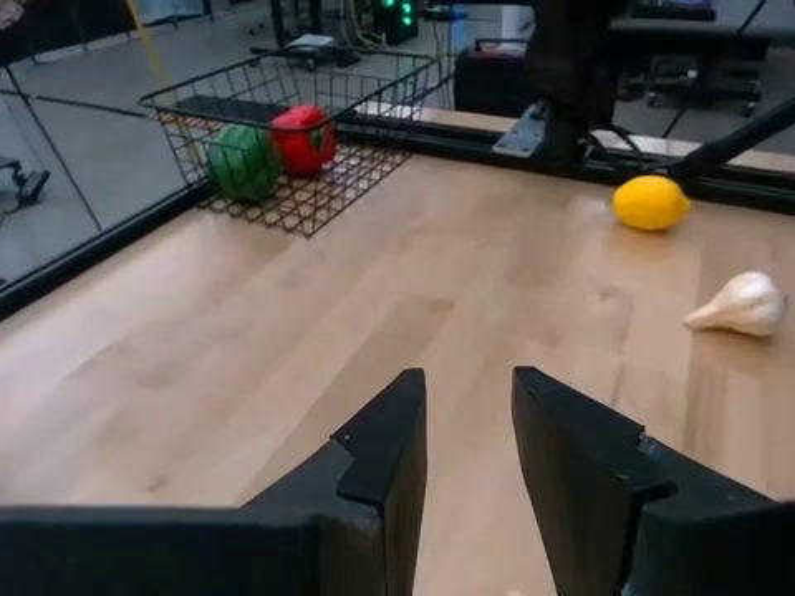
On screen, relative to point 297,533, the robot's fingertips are higher.
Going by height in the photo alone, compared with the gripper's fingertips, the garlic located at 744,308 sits higher.
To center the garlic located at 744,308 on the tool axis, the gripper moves 238 mm to the right and 85 mm down.
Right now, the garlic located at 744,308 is 378 mm from the gripper tips.
